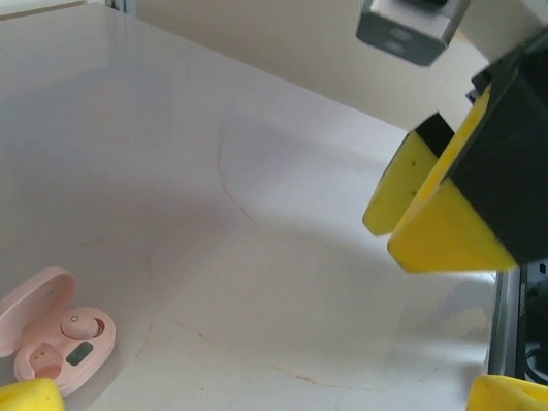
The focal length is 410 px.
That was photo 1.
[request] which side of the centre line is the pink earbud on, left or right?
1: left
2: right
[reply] 1
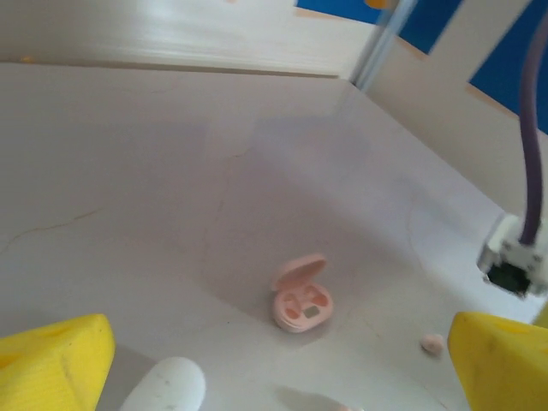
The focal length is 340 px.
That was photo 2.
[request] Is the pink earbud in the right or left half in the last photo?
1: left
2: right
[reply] 2
